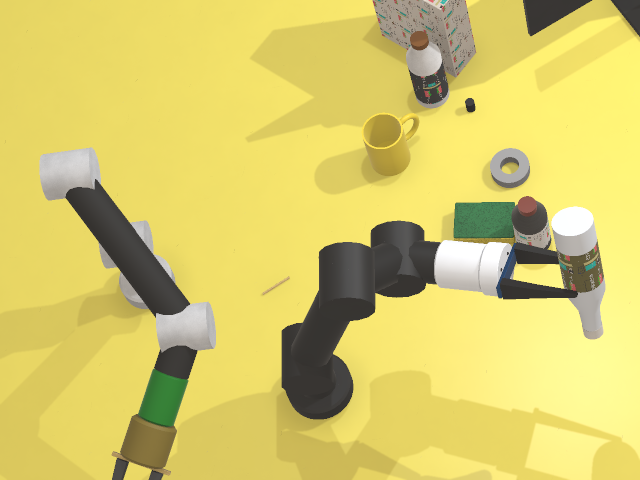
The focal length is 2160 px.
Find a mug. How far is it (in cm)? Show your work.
Position in the image: (388, 142)
Edge pixels: (390, 114), (390, 175)
Span in pixels = 175 - 114 = 61 px
Real span ~ 10.6 cm
Depth = focal length * real span / span in pixels = 2160 * 10.6 / 61 = 375.3 cm
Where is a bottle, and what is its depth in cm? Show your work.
Position in the image: (581, 265)
Edge pixels: (562, 277), (602, 269)
Span in pixels = sqrt((602 - 562)**2 + (277 - 269)**2) = 41 px
Real span ~ 5.9 cm
Depth = focal length * real span / span in pixels = 2160 * 5.9 / 41 = 310.8 cm
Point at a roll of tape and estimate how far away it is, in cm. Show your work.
Position in the image: (508, 158)
Edge pixels: (490, 168), (529, 168)
Span in pixels = 529 - 490 = 39 px
Real span ~ 6.5 cm
Depth = focal length * real span / span in pixels = 2160 * 6.5 / 39 = 360.0 cm
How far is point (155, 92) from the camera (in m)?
3.822
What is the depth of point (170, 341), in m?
3.146
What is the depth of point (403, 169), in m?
3.664
